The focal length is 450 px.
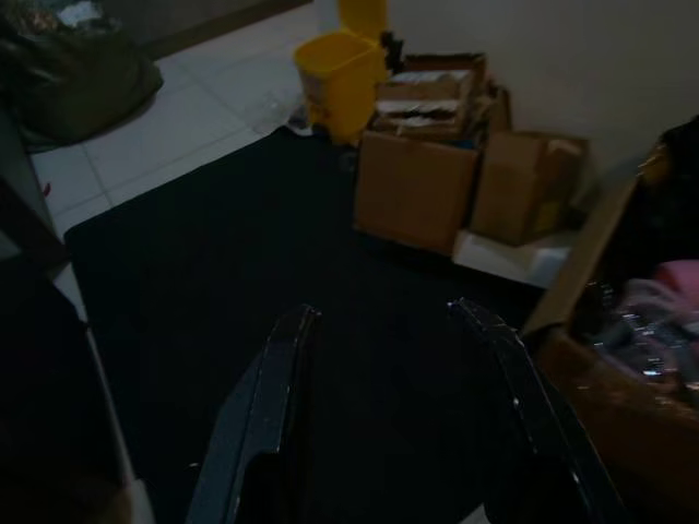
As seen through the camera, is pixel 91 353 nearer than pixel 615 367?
No

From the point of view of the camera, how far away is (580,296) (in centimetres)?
57.5

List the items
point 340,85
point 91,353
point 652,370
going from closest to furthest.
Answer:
1. point 652,370
2. point 91,353
3. point 340,85

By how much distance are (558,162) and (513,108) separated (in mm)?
251

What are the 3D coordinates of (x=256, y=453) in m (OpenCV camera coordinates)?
(-0.015, 0.028, 0.066)

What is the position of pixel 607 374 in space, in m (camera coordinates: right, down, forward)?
(0.277, 0.126, 0.496)

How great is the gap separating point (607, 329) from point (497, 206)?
38.0 cm

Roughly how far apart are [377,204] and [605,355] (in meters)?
0.590

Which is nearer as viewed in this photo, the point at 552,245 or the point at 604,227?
the point at 604,227

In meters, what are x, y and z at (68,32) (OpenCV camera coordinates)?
(-0.903, -0.717, 1.415)

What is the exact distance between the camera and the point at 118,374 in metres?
0.946

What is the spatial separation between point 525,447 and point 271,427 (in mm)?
39

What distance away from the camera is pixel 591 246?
2.098ft

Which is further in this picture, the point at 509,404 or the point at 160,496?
the point at 160,496

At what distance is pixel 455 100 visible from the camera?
0.865 m

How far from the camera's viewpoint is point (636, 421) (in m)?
0.505

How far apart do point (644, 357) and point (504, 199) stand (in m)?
0.434

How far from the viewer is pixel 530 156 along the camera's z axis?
0.811 meters

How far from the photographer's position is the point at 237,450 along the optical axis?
66 mm

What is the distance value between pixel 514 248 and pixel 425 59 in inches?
18.18

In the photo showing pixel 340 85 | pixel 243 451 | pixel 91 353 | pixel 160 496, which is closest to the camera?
pixel 243 451

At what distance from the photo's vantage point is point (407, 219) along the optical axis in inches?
38.52

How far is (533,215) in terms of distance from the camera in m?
0.859
